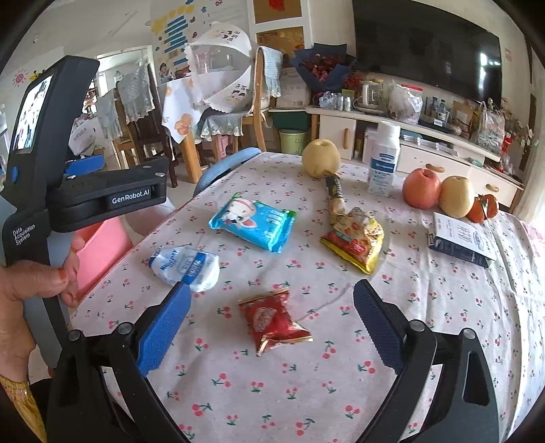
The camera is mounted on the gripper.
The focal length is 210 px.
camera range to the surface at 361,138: 122 centimeters
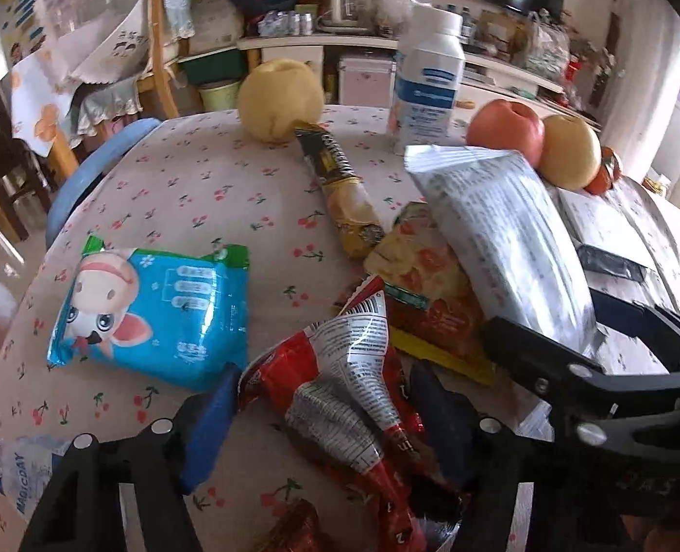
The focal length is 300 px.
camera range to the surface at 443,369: 13 centimeters
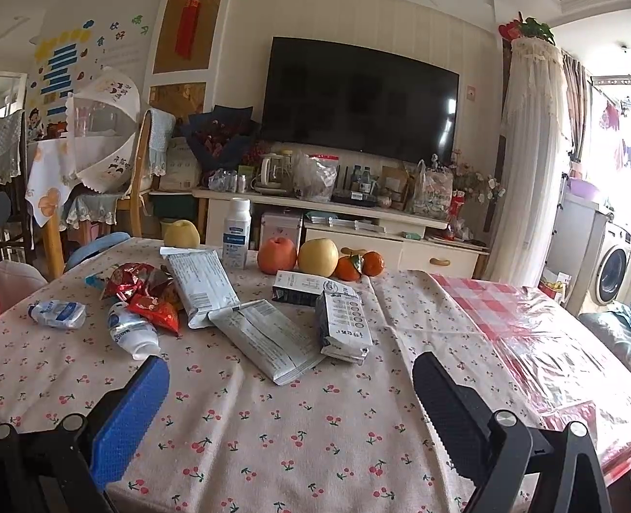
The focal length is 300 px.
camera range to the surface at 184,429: 21 centimeters
